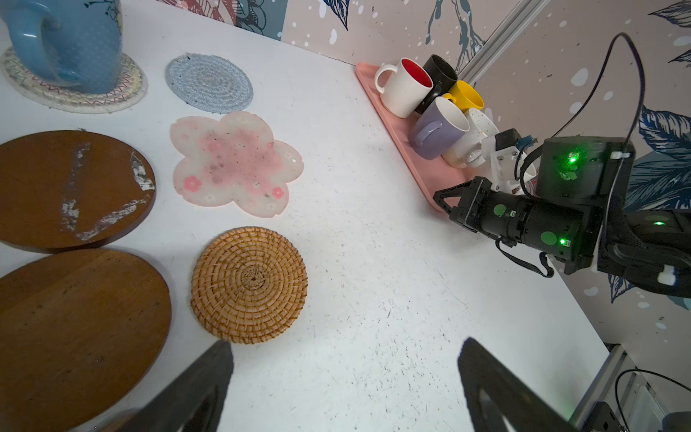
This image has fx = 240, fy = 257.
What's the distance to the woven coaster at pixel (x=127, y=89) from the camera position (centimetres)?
27.1 cm
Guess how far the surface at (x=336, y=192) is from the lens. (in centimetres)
35.1 cm
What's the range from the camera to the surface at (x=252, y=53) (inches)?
16.3 in
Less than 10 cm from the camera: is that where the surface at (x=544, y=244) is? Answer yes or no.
No
